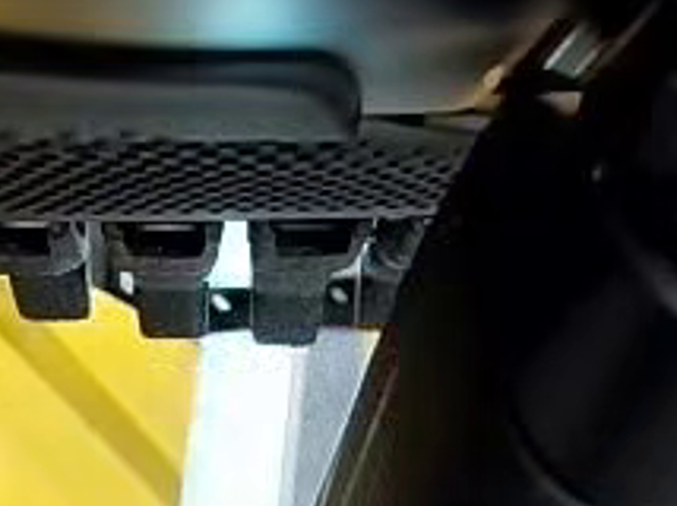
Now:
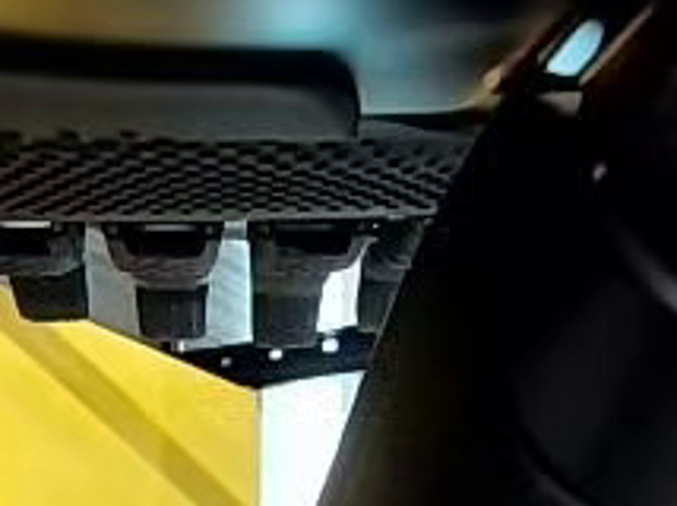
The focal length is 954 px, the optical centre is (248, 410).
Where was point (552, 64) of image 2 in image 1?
on the gripper
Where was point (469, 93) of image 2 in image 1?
on the gripper
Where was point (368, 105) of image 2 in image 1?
on the gripper
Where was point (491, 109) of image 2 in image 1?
on the gripper
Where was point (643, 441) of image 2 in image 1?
on the gripper
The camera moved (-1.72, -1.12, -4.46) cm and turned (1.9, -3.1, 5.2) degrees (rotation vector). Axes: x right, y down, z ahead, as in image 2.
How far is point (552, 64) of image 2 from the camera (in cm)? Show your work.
Same point in image 1: it moves with the camera, so can't triangulate
Estimated depth ≈ 6.0 cm
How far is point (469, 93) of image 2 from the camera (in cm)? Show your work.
Same point in image 1: it moves with the camera, so can't triangulate
Estimated depth ≈ 6.3 cm
